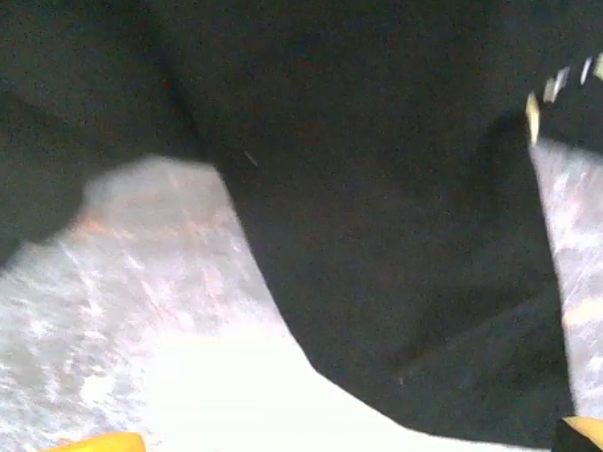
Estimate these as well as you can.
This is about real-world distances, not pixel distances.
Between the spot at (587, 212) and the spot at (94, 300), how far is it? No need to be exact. 20 centimeters
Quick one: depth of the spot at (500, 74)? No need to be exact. 19 centimeters
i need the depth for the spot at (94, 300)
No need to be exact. 20 centimeters
